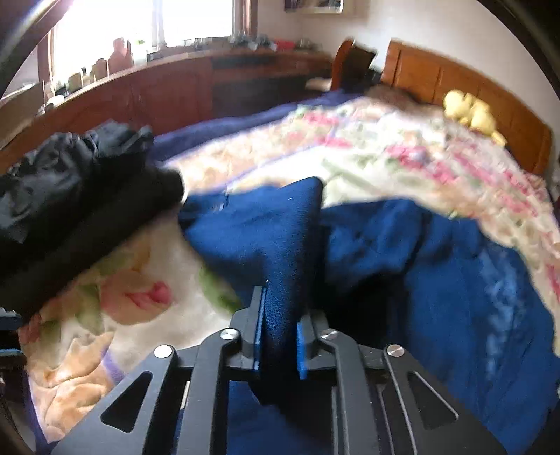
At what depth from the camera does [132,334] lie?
14.3 cm

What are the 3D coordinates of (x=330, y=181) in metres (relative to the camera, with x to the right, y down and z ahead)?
(0.070, -0.083, 0.301)

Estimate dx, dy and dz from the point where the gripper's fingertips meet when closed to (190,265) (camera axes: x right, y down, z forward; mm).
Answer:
(-84, -13, 68)

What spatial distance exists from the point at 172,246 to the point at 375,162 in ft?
1.12

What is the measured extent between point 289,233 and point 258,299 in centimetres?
3.8

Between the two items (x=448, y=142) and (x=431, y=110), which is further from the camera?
(x=431, y=110)

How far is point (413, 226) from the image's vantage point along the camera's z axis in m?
0.20

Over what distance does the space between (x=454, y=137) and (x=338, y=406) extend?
3.189 feet

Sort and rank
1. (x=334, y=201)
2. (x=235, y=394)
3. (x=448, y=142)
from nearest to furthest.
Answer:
(x=235, y=394), (x=334, y=201), (x=448, y=142)

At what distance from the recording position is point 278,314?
92 mm

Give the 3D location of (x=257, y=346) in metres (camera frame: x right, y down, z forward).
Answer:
(-0.008, 0.037, 0.073)

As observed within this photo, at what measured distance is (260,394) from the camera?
0.330 ft

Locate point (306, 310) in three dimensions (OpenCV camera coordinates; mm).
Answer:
(12, 31, 97)

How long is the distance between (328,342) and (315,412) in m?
0.08

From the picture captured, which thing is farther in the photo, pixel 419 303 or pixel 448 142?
pixel 448 142

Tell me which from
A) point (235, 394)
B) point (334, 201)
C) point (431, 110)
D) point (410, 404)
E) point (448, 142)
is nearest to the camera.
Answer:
point (410, 404)

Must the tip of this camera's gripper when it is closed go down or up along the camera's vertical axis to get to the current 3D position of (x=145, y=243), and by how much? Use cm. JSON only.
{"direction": "up", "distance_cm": 3.4}

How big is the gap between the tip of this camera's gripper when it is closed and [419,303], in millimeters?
124

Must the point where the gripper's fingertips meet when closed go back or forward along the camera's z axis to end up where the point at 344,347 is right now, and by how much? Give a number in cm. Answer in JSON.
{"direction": "back", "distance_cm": 5.8}

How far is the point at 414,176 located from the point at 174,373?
1.364 ft

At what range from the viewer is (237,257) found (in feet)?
0.47

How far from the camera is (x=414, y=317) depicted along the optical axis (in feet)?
0.50

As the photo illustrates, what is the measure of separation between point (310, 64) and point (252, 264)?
1652mm

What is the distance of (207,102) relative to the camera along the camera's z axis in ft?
2.91

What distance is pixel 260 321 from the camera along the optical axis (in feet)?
0.28

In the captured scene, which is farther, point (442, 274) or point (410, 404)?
point (442, 274)

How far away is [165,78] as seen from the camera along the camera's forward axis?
26.69 inches
